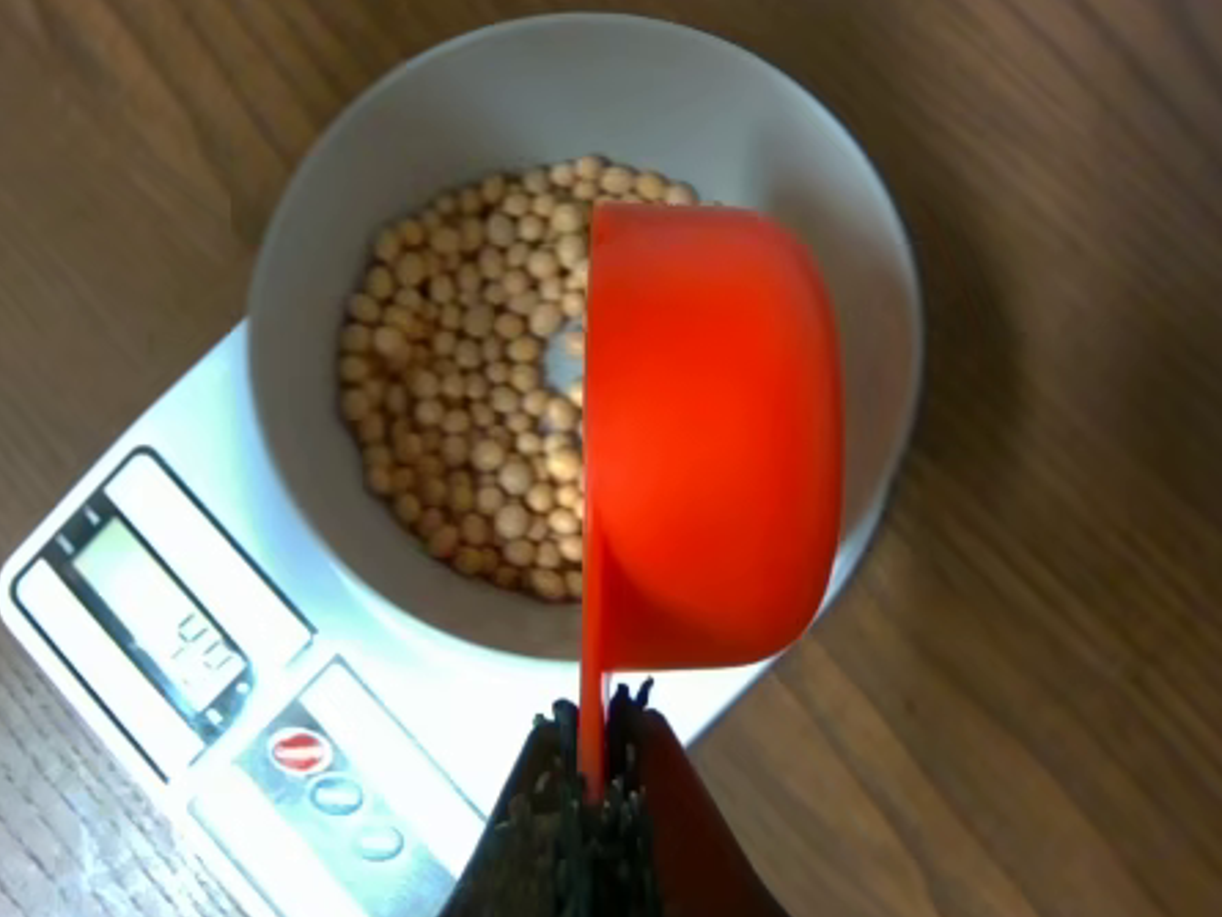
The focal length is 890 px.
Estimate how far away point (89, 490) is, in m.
0.226
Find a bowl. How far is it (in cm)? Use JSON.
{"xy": [547, 89], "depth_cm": 17.7}
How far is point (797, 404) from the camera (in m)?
0.098
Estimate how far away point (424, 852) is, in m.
0.211
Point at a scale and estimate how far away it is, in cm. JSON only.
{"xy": [317, 726], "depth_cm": 21.5}
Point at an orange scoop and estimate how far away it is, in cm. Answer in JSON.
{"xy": [712, 432], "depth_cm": 9.6}
